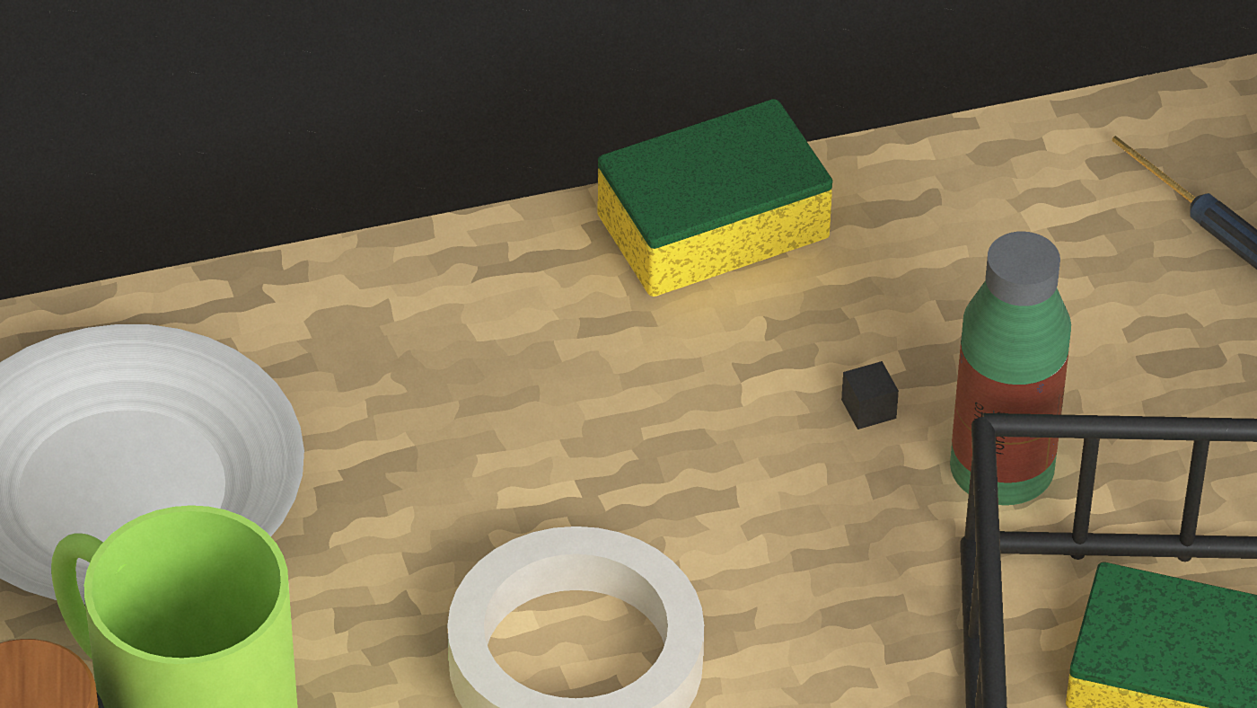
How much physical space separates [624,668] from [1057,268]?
24.4 cm

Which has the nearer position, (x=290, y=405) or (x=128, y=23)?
(x=290, y=405)

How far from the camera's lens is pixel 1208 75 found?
219.0 centimetres

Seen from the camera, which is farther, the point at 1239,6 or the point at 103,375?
the point at 1239,6

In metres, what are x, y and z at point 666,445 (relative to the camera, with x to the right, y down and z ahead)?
(0.017, 0.039, 2.036)

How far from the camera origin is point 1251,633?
6.344ft

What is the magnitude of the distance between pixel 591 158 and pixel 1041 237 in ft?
1.436

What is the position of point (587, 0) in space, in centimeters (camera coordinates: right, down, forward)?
(-2.0, -16.9, 225.0)

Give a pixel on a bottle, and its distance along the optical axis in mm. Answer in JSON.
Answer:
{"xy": [1013, 362], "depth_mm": 1947}

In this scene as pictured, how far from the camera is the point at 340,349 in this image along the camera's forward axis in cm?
207.1

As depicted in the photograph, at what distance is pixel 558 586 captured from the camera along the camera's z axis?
6.491ft

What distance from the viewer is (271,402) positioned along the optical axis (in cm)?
202.4

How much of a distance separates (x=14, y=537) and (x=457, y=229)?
10.34 inches

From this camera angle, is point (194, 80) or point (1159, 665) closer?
point (1159, 665)

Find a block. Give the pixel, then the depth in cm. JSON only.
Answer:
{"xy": [869, 394], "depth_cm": 203.2}

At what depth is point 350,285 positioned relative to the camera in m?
2.097

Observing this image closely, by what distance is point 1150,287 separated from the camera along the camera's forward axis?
2.100m

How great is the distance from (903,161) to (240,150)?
0.331m

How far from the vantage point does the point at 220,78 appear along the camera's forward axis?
222.1cm
